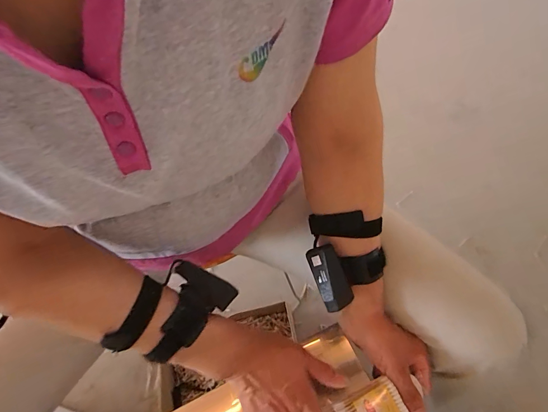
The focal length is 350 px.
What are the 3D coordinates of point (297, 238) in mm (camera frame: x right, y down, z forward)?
(34, 46, 479)

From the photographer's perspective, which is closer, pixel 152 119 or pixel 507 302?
pixel 152 119

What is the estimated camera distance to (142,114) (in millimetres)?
222

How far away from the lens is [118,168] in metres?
0.239

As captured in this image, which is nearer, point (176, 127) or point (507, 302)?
point (176, 127)

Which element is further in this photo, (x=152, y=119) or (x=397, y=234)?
(x=397, y=234)

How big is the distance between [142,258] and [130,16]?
289mm

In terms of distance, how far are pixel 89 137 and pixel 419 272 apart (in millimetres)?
387

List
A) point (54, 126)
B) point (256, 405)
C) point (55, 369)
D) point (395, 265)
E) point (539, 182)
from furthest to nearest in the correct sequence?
point (539, 182) > point (55, 369) > point (395, 265) > point (256, 405) > point (54, 126)

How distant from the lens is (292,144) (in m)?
0.452

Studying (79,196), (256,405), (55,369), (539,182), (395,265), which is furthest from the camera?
(539,182)

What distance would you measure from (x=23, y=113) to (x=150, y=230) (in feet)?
0.631

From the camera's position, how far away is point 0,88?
0.183 metres

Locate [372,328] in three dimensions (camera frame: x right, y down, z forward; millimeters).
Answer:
(120, 149, 408)

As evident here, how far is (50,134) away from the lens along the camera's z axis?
0.205 meters

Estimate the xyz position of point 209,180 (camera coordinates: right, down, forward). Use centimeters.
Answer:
(-5.0, -2.0, 29.0)

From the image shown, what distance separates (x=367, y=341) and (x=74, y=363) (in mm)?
401

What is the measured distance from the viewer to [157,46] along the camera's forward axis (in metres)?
0.193

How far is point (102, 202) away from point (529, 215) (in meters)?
1.320

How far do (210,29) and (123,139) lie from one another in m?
0.084

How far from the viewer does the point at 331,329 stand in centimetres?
45.3

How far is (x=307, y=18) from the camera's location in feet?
0.745

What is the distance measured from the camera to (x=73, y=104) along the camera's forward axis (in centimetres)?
20.7
